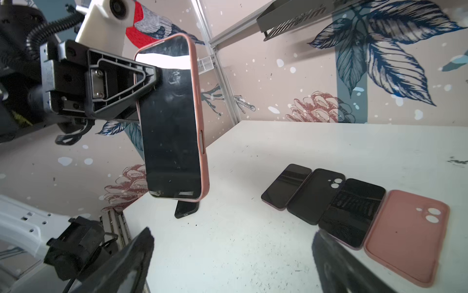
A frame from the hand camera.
If you stuck a marker halfway between the black screen and the phone, which side of the marker would the black screen be on, right or left? Answer: left
At a constant speed, which of the phone or the black screen would the camera reach later if heading straight for it? Answer: the phone
Suppose the phone is dragged straight away from the black screen. Which way does it move in the camera's view, left or right? Answer: right
Which wording, closer to or farther from, turns 'the phone is ___ the lens than the black screen' into a correct statement? Answer: farther from
